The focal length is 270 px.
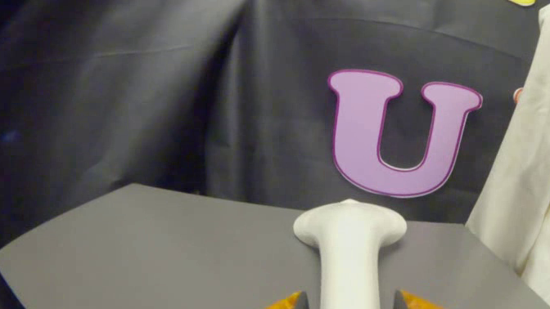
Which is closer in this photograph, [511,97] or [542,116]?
[542,116]

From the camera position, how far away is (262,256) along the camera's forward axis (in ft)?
0.694

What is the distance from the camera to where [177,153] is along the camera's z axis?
0.461 metres

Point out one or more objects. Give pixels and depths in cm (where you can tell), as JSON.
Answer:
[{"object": "garment steamer", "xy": [349, 306]}, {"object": "grey worktop", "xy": [154, 264], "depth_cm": 18.0}]

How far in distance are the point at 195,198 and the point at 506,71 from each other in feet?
2.192

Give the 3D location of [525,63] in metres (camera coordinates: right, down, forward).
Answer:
(0.541, -0.281, 0.386)

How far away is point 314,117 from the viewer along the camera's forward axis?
0.575 meters

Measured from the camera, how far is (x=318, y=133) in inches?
22.95

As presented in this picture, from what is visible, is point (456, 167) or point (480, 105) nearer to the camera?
point (480, 105)

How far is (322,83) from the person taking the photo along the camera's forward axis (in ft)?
1.800

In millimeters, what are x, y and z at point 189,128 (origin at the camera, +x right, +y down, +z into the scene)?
(-159, -56, 474)

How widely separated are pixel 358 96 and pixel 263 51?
0.229 m

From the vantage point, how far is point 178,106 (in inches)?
17.18

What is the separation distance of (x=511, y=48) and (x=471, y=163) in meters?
0.347

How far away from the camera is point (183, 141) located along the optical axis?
0.469m

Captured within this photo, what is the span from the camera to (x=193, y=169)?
1.686 feet

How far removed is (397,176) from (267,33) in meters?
0.464
